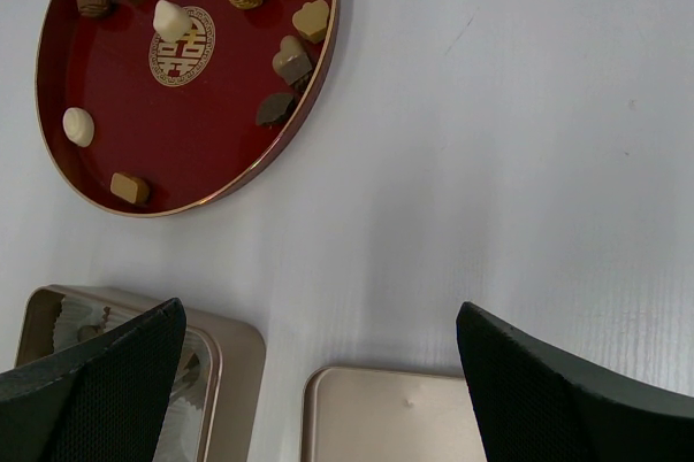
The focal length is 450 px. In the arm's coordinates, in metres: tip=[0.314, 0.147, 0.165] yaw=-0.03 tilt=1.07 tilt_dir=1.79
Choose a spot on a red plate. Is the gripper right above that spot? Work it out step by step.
Red plate: pixel (181, 132)
Spot straight below the gripper: (418, 318)
Error right in the picture: about -0.190 m
Error up in the picture: about 0.149 m
Picture right, in the arm's axes = (cos(yaw), sin(yaw)) = (cos(-0.03), sin(-0.03)) = (1.000, -0.030)
Picture up, in the arm's axes = (-sin(yaw), cos(yaw)) = (0.030, 1.000)
Move = error right * picture right + error up * picture up = -0.190 * (1.000, -0.030) + 0.149 * (0.030, 1.000) = (-0.186, 0.155) m
Target = tip + move = (0.314, 0.147) + (-0.186, 0.155) = (0.128, 0.302) m
Distance to move = sqrt((-0.186)^2 + 0.155^2) = 0.242 m
Lined up (within 0.02 m)? 0.242 >= 0.02, so no
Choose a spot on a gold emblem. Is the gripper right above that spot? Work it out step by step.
Gold emblem: pixel (176, 63)
Spot straight below the gripper: (418, 318)
Error right in the picture: about -0.197 m
Error up in the picture: about 0.212 m
Picture right, in the arm's axes = (cos(yaw), sin(yaw)) = (cos(-0.03), sin(-0.03)) = (1.000, -0.030)
Picture up, in the arm's axes = (-sin(yaw), cos(yaw)) = (0.030, 1.000)
Move = error right * picture right + error up * picture up = -0.197 * (1.000, -0.030) + 0.212 * (0.030, 1.000) = (-0.191, 0.218) m
Target = tip + move = (0.314, 0.147) + (-0.191, 0.218) = (0.123, 0.365) m
Distance to move = sqrt((-0.191)^2 + 0.218^2) = 0.290 m
Lined up (within 0.02 m)? 0.290 >= 0.02, so no
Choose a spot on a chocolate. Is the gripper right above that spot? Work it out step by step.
Chocolate: pixel (275, 110)
Spot straight below the gripper: (418, 318)
Error right in the picture: about -0.095 m
Error up in the picture: about 0.146 m
Picture right, in the arm's axes = (cos(yaw), sin(yaw)) = (cos(-0.03), sin(-0.03)) = (1.000, -0.030)
Picture up, in the arm's axes = (-sin(yaw), cos(yaw)) = (0.030, 1.000)
Move = error right * picture right + error up * picture up = -0.095 * (1.000, -0.030) + 0.146 * (0.030, 1.000) = (-0.091, 0.149) m
Target = tip + move = (0.314, 0.147) + (-0.091, 0.149) = (0.223, 0.296) m
Distance to move = sqrt((-0.091)^2 + 0.149^2) = 0.175 m
Lined up (within 0.02 m)? 0.175 >= 0.02, so no
